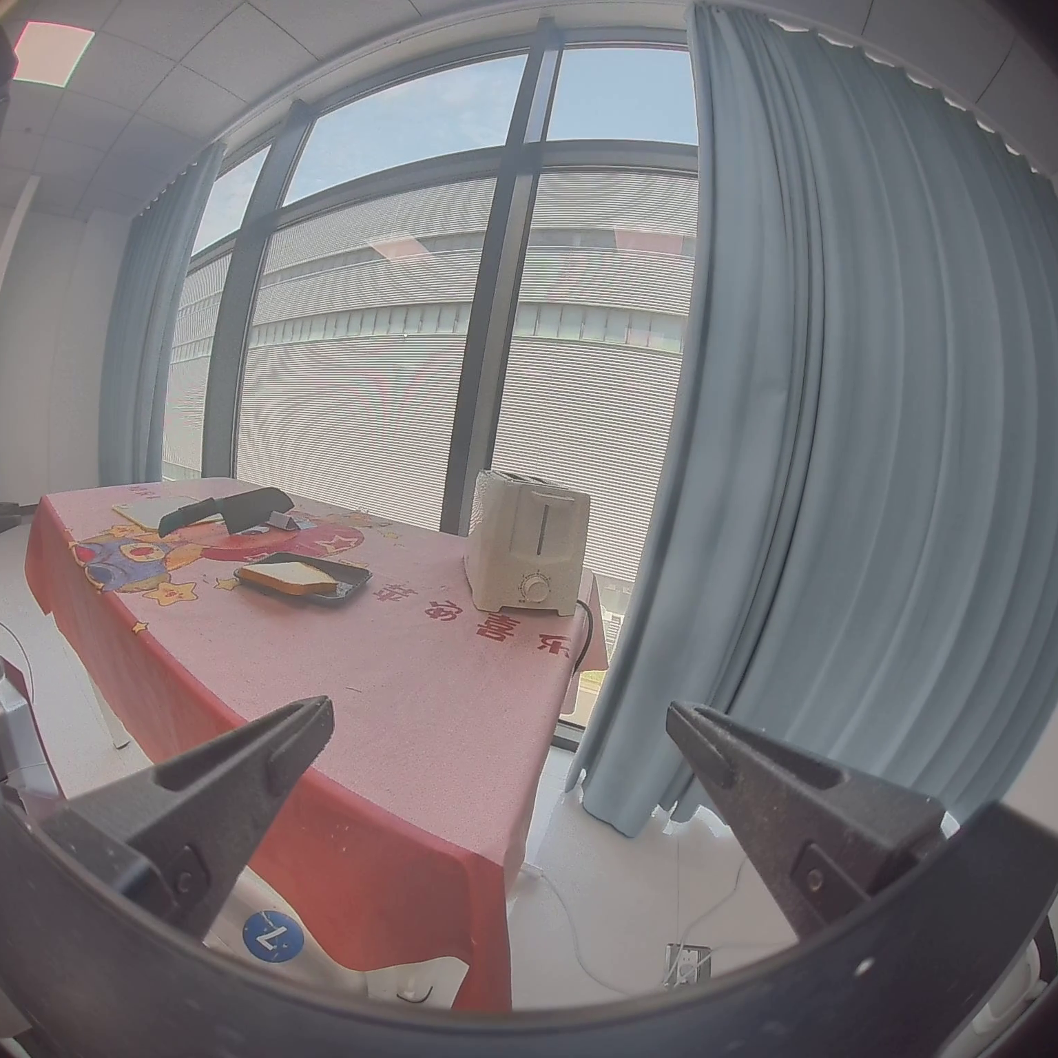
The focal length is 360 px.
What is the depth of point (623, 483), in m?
0.94
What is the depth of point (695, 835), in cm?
78.2
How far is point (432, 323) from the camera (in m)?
1.06
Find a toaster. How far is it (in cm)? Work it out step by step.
Pixel: (527, 523)
Edges: (518, 607), (535, 477)
Apparent size = √((535 − 518)² + (607 − 477)²) = 131 px
Actual size ≈ 15.9 cm
Distance from the camera = focal length × actual size ÷ apparent size = 360 × 15.9 ÷ 131 = 43.7 cm
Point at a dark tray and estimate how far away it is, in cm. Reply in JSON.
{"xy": [348, 578], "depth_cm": 43.4}
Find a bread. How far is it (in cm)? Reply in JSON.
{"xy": [293, 578], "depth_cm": 35.5}
